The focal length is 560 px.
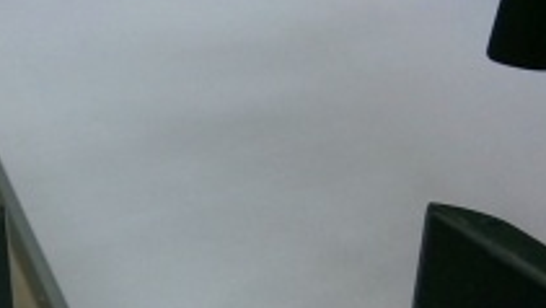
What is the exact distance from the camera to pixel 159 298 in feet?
0.856

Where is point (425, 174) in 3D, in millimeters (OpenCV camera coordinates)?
(103, 15, 415)

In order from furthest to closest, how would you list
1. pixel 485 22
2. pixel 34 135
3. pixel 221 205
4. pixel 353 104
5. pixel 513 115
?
pixel 485 22, pixel 513 115, pixel 353 104, pixel 221 205, pixel 34 135

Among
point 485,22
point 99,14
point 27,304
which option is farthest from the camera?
point 485,22

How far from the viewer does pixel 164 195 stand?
0.987ft

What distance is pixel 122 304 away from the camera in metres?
0.250

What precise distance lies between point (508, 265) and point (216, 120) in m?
0.290

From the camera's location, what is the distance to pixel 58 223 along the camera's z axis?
260 mm

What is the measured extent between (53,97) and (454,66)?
362 millimetres

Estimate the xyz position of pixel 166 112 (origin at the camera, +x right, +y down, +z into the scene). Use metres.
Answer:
(-0.065, -0.025, 0.341)

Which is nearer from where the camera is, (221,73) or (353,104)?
(221,73)

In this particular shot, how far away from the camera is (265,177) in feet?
1.130

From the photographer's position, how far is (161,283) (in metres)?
0.267

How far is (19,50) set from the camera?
319 mm

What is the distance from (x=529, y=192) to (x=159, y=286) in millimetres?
311

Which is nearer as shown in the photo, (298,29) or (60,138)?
(60,138)

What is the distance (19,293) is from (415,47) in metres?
0.435

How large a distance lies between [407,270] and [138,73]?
8.00 inches

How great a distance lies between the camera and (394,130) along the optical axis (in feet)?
1.417

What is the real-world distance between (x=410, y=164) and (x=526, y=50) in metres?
0.269

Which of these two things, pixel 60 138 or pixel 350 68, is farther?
pixel 350 68

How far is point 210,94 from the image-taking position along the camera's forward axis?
37.0 centimetres

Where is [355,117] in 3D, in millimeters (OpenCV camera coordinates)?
(57, -25, 422)
